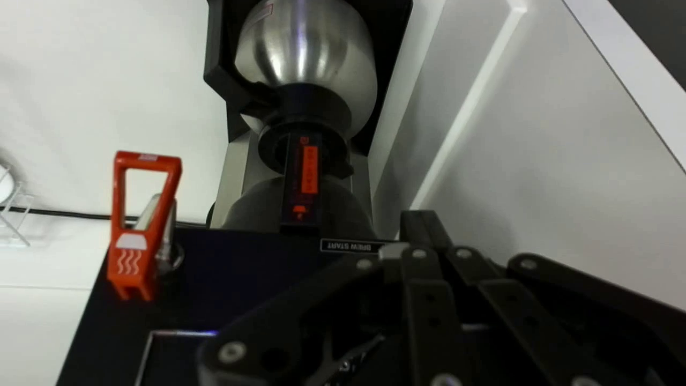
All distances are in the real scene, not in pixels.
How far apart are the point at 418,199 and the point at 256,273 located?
356 mm

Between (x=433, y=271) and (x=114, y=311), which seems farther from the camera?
(x=114, y=311)

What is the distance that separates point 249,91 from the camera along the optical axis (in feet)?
1.185

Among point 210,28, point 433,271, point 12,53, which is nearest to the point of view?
point 433,271

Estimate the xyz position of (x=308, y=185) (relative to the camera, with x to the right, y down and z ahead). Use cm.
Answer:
(-2.4, -0.6, 25.5)

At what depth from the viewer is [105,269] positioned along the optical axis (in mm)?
203

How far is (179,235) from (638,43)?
0.308 meters

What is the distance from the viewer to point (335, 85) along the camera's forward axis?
415 mm

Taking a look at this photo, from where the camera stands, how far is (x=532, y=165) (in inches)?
12.02

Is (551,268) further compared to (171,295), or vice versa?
(171,295)

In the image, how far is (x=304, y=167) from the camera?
10.35 inches

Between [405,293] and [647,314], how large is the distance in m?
0.060

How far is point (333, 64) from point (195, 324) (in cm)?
29.9

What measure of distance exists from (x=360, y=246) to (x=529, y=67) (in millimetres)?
204

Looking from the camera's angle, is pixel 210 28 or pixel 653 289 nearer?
pixel 653 289

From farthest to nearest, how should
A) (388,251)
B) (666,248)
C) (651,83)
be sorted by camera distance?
1. (651,83)
2. (666,248)
3. (388,251)

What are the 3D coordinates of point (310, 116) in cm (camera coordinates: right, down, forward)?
(-3.4, -7.5, 37.6)

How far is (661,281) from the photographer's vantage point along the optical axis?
0.637ft

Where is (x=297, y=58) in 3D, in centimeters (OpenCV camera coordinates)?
(-4.9, -13.7, 39.7)

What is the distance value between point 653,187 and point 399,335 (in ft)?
0.602

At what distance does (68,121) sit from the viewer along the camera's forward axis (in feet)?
1.968

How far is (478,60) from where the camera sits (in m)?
0.376

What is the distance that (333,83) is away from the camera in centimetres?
41.3
